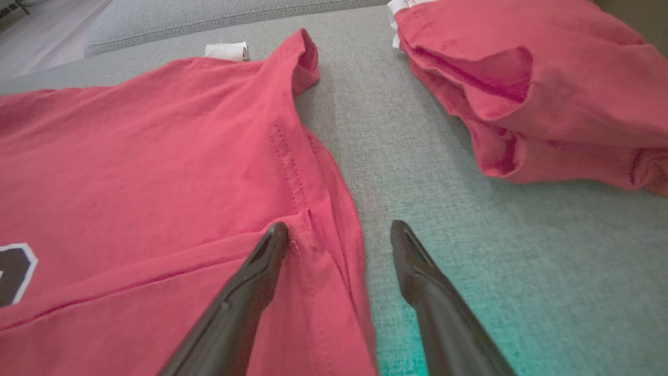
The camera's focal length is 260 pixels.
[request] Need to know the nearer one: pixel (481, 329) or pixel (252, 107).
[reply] Of pixel (481, 329) and pixel (252, 107), the lower depth value goes to pixel (481, 329).
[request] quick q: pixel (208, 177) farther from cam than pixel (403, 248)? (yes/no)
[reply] Yes
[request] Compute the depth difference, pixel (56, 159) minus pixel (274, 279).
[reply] Pixel (56, 159) sits deeper in the scene than pixel (274, 279), by 5.3 cm.
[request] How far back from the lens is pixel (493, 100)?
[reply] The distance between the lens and pixel (493, 100) is 10.0 cm.
